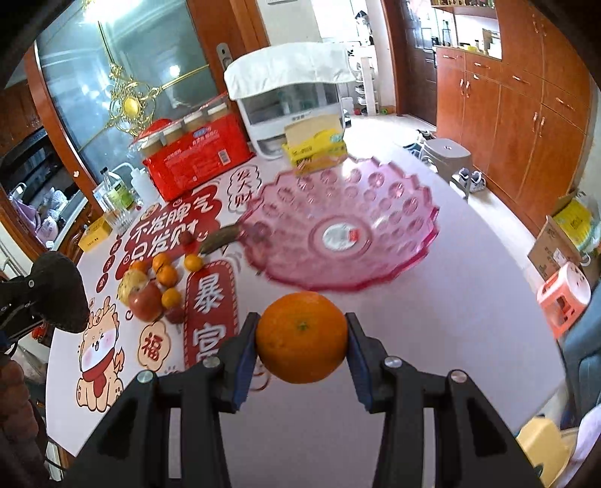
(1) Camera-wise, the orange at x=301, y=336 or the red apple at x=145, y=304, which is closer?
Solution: The nearer one is the orange.
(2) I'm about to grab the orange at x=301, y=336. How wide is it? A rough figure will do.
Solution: Somewhere near 0.04 m.
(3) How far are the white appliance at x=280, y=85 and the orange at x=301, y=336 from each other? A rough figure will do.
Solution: Roughly 0.51 m in a straight line.
